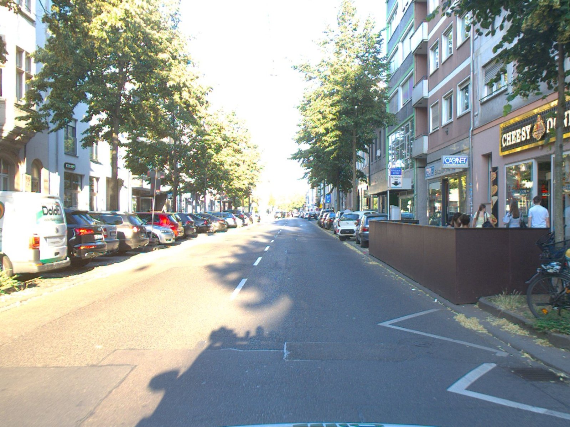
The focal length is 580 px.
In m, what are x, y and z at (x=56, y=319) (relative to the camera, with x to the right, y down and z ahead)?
(-3.31, 1.47, 8.49)

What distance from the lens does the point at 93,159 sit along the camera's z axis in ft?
117

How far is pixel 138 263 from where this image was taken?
1764 centimetres

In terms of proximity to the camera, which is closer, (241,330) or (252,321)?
(241,330)

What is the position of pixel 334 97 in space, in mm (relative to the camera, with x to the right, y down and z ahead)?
(2855, -6389, 33107)

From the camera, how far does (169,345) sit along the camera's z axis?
261 inches

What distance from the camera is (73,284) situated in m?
12.7

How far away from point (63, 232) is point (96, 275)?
1373 millimetres

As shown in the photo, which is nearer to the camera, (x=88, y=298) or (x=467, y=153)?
(x=88, y=298)

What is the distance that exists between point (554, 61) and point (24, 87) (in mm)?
22374

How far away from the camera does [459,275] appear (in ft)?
31.7

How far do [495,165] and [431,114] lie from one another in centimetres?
1040

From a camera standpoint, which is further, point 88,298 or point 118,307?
point 88,298

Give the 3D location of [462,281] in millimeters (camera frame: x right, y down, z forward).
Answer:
(3019, 1107, 9656)

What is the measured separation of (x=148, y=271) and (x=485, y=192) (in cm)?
1294

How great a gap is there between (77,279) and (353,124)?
77.6 ft

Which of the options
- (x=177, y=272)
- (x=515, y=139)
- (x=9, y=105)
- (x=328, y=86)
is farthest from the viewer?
(x=328, y=86)

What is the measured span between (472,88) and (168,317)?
1780cm

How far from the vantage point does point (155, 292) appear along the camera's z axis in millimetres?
10965

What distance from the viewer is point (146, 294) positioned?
1067cm

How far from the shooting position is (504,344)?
22.4ft

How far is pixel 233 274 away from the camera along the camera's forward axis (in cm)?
1326

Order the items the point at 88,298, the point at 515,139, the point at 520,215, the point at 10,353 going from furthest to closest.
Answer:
the point at 515,139
the point at 520,215
the point at 88,298
the point at 10,353
